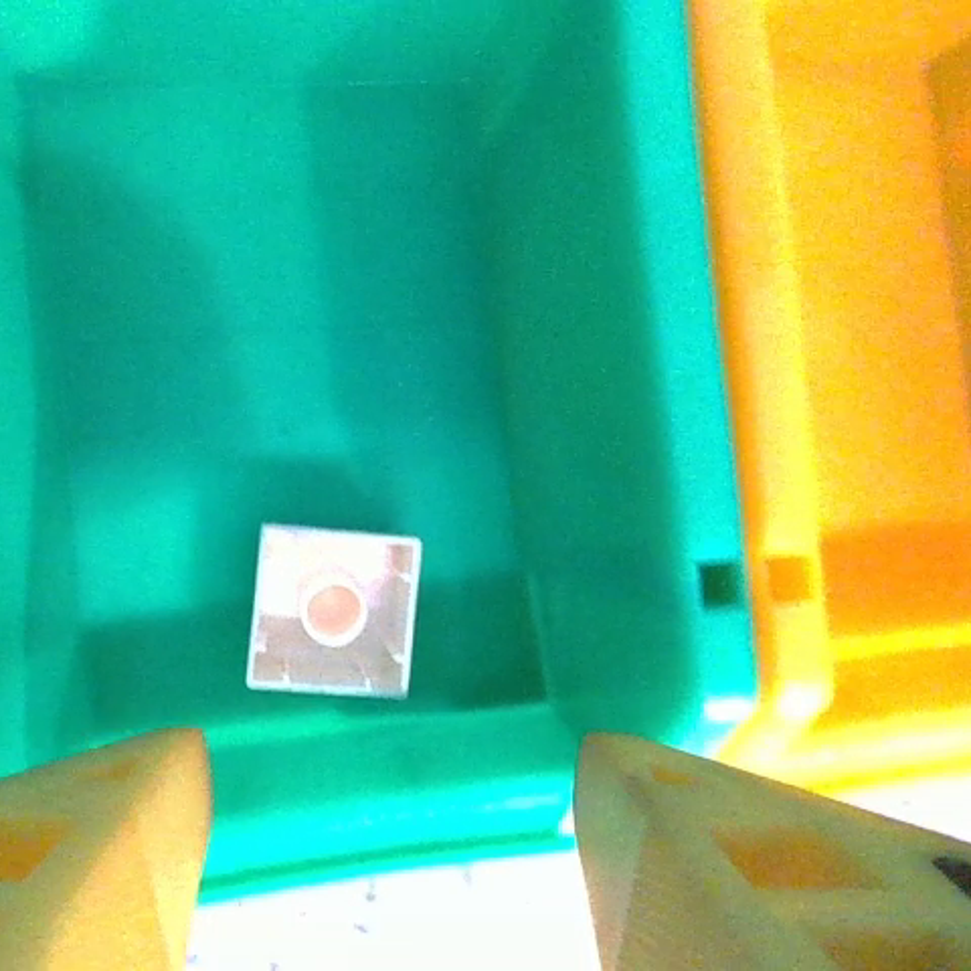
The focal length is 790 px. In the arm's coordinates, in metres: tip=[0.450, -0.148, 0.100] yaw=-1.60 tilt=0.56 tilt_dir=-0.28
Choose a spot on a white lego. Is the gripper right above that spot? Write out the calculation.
White lego: pixel (334, 609)
Going straight down, the gripper lands at: (344, 680)
Error right in the image ≈ -0.002 m
Error up in the image ≈ 0.014 m
Image right, in the arm's axes = (cos(yaw), sin(yaw)) = (cos(-1.60), sin(-1.60)) = (-0.029, -1.000)
Image up, in the arm's axes = (-sin(yaw), cos(yaw)) = (1.000, -0.029)
Move = error right * image right + error up * image up = -0.002 * (-0.029, -1.000) + 0.014 * (1.000, -0.029) = (0.014, 0.002) m
New position = tip + move = (0.450, -0.148) + (0.014, 0.002) = (0.464, -0.146) m
Distance to move = sqrt(0.014^2 + 0.002^2) = 0.014 m
Lined up (within 0.02 m)? 0.014 < 0.02, so yes
